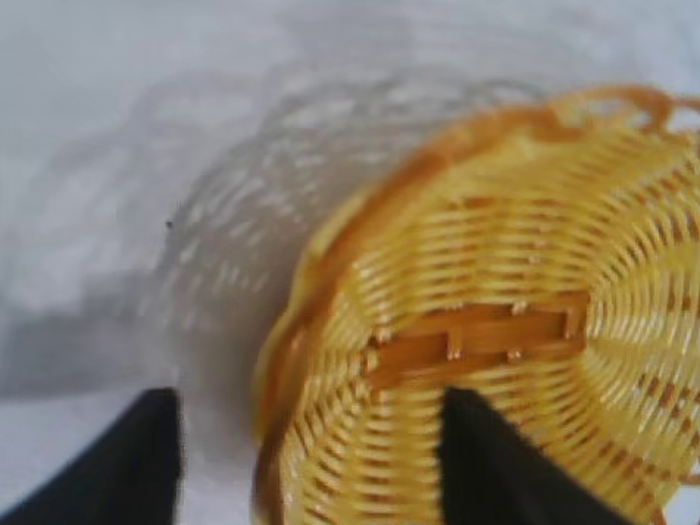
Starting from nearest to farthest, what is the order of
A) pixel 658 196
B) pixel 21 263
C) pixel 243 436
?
pixel 21 263
pixel 243 436
pixel 658 196

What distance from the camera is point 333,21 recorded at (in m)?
0.179

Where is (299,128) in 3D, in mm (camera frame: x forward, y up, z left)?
(177, 31, 12)

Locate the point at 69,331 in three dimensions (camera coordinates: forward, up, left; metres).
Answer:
(0.153, -0.014, 0.057)

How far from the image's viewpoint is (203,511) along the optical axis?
0.180 m

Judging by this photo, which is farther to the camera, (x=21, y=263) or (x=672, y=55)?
(x=672, y=55)

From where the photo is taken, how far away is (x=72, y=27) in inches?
5.66

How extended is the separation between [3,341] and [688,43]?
0.226m

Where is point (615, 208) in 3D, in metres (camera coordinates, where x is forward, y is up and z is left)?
(0.210, 0.015, -0.072)

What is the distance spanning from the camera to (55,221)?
0.484 ft

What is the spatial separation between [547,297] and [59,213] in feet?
0.427

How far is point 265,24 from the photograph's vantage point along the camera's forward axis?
16.9 cm

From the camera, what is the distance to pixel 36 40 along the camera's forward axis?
0.460ft

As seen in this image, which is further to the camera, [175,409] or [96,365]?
[96,365]

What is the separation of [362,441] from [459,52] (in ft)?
0.334

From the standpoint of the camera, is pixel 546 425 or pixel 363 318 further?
pixel 546 425

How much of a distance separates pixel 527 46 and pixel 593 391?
0.100m

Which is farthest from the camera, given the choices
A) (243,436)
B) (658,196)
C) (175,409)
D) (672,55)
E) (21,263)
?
(672,55)

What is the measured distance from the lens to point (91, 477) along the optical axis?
3.55 inches

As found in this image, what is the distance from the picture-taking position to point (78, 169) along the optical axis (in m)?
0.149

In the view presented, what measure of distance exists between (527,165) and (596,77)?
5.6cm

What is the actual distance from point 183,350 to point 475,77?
10.3 centimetres

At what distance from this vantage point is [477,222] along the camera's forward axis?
0.193 m
